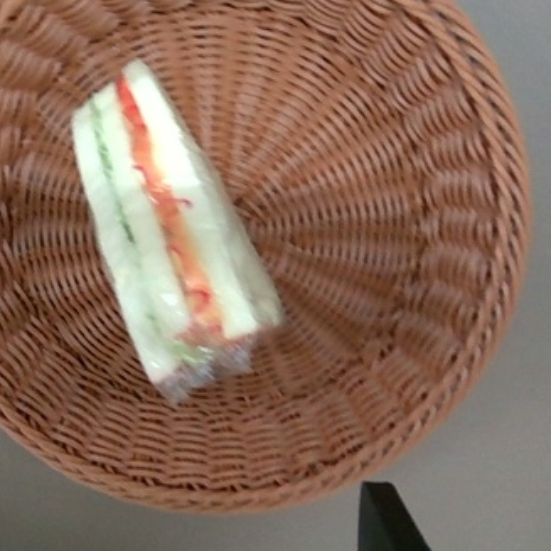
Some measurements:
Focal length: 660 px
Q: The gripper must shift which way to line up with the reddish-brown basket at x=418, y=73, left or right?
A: Right
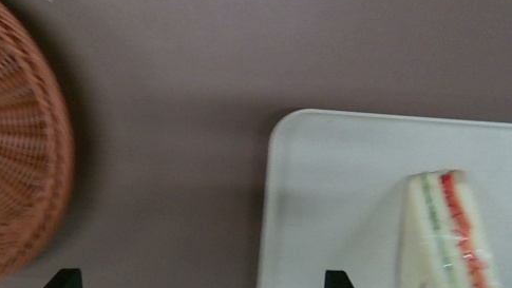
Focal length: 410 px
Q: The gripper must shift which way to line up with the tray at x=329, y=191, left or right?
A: Right
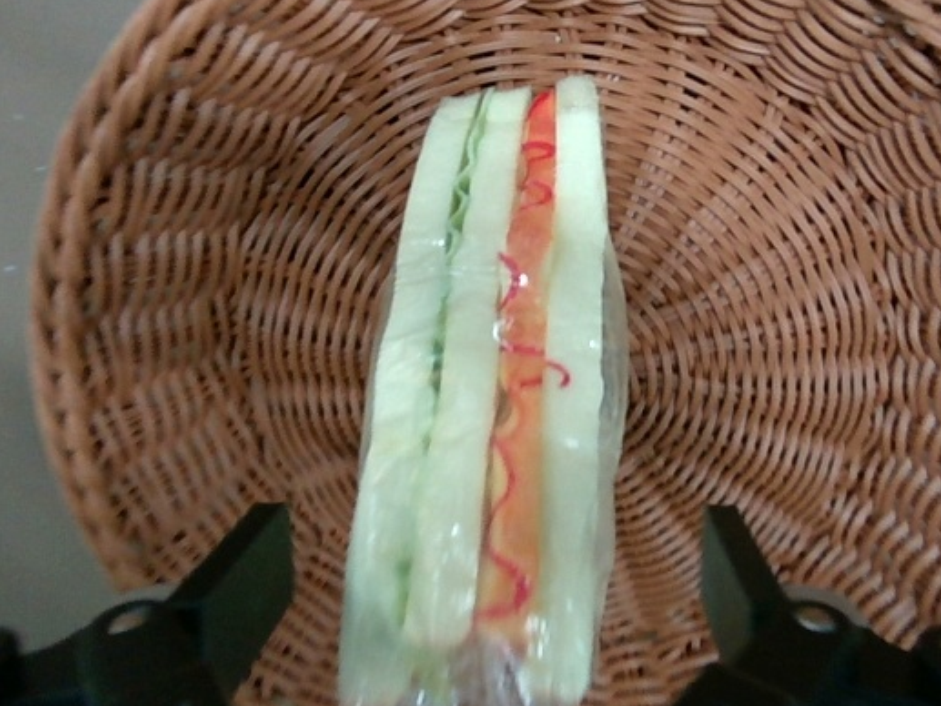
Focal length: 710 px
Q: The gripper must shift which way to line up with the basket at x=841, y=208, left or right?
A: Right
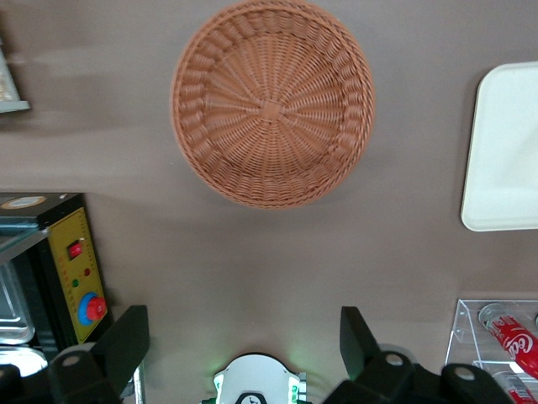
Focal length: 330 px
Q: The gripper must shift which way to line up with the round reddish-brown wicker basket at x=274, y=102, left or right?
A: Right
